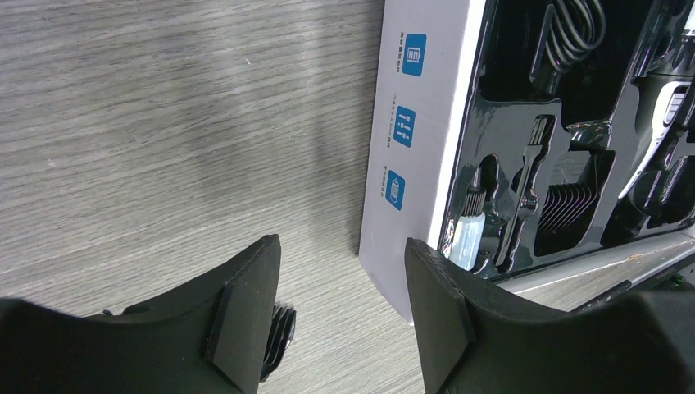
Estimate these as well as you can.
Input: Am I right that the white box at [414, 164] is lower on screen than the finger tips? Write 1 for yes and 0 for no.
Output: 0
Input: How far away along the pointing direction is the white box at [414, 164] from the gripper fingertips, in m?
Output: about 0.028 m
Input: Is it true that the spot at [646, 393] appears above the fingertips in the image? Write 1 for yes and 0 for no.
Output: 0
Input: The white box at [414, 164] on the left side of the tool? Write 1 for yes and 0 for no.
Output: 0
